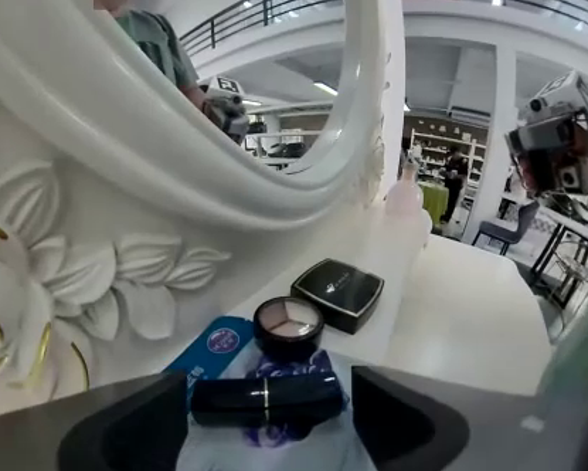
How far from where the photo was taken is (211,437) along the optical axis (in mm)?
74

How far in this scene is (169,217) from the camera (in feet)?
0.319

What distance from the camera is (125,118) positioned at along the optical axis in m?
0.065

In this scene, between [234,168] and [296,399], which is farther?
[234,168]

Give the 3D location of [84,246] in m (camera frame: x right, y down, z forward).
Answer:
(-0.088, 0.002, 0.066)

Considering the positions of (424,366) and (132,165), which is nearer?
(132,165)

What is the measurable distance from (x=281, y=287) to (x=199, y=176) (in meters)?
0.137

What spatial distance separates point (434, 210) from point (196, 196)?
3.853 m

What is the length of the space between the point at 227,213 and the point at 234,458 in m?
0.132

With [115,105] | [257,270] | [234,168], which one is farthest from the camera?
[257,270]

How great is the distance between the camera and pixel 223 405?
80mm

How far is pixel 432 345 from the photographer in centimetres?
24.2

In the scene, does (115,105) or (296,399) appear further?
(296,399)

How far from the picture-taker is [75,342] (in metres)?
0.061

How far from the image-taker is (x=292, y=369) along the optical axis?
118mm

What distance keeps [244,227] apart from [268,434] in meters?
0.122

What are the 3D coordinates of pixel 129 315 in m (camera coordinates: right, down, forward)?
(-0.088, 0.041, 0.090)

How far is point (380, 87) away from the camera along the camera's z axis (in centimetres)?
34.8

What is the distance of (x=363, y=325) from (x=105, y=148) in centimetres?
19.6

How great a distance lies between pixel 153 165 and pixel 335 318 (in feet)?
0.496

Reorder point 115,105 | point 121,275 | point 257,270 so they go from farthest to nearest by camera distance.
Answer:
point 257,270, point 121,275, point 115,105

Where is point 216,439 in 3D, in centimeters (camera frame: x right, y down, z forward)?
(-3.7, 10.1, 7.4)

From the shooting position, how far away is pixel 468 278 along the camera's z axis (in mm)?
390
